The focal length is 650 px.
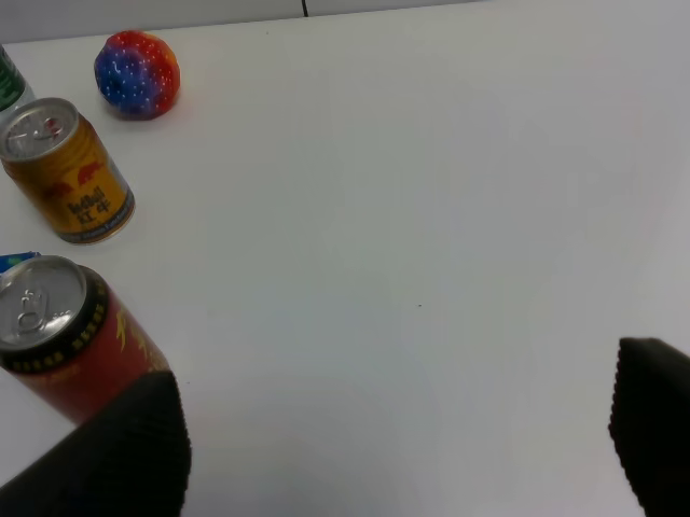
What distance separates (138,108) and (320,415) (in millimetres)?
306

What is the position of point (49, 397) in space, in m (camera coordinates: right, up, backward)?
(-0.151, -0.070, -0.336)

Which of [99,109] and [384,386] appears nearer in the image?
[384,386]

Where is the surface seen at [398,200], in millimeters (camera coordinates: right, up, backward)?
(40, 44, -469)

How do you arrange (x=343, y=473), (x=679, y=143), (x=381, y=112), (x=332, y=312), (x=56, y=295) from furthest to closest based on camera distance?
(x=381, y=112), (x=679, y=143), (x=332, y=312), (x=343, y=473), (x=56, y=295)

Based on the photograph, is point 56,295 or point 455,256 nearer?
point 56,295

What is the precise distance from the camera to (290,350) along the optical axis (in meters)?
0.41

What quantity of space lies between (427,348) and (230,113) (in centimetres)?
27.7

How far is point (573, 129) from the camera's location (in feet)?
1.60

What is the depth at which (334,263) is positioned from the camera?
442 millimetres

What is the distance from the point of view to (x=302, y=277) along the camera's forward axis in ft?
1.44

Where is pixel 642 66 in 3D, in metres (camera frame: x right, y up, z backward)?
(0.236, 0.155, -0.519)

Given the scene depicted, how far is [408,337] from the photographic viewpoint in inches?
15.79

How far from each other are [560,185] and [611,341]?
12.6 cm

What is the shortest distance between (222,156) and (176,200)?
0.176ft

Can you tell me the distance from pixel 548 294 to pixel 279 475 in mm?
196

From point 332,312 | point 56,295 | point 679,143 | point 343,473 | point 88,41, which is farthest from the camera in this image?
point 88,41

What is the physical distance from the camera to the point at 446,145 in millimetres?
495

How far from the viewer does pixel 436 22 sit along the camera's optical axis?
1.924 feet

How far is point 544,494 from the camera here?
1.108 ft

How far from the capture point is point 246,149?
521 mm

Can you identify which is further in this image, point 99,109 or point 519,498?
point 99,109

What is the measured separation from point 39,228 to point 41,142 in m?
0.10
